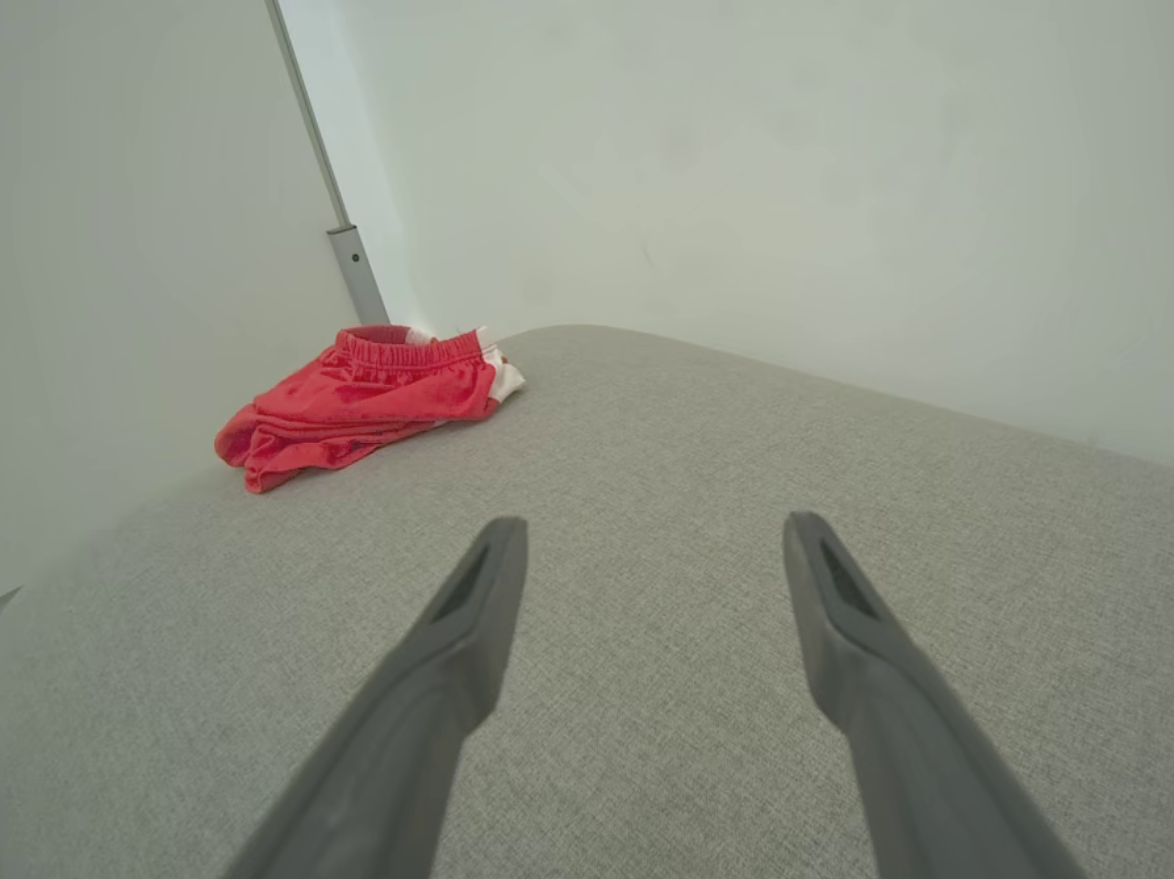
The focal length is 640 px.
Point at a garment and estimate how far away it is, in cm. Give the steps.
Location: (355, 402)
Edge pixels: (215, 441), (496, 346)
Size in pixels = sqrt((496 - 215)**2 + (441 - 346)**2) = 297 px
True size ~ 19.6 cm
Depth = focal length * true size / size in pixels = 640 * 19.6 / 297 = 42.2 cm
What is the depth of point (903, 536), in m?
0.283
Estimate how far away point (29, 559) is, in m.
0.809
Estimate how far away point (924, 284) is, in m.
0.520
